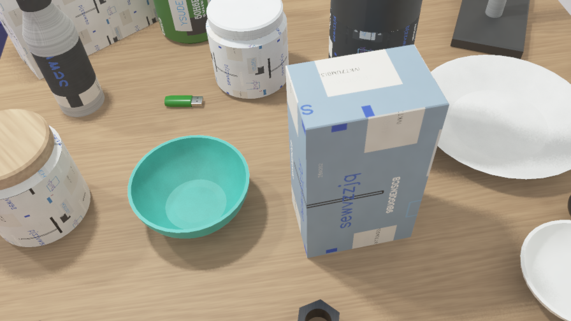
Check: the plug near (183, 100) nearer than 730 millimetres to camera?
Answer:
yes
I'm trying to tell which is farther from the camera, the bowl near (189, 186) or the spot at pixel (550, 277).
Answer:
the bowl near (189, 186)
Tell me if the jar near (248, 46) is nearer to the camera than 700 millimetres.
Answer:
yes
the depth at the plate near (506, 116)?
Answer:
547 millimetres
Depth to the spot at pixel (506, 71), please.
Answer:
576 millimetres
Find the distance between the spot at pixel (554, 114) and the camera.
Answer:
541 millimetres
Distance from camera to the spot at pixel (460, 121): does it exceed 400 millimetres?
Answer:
yes
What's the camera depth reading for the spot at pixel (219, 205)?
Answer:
489 millimetres
